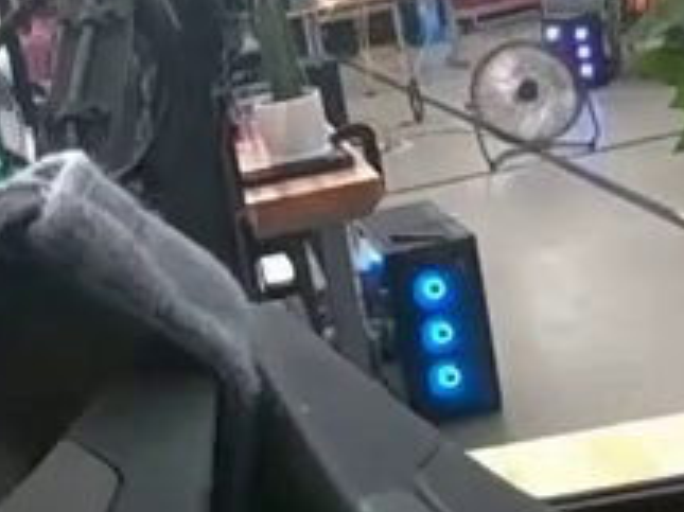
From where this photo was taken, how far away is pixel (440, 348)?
2.77 metres
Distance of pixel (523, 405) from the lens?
2.84 metres
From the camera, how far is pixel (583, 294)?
3.49 metres
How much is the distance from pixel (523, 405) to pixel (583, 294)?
0.76 metres
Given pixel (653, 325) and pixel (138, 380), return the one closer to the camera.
Pixel (138, 380)
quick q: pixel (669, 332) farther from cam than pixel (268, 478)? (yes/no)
Yes
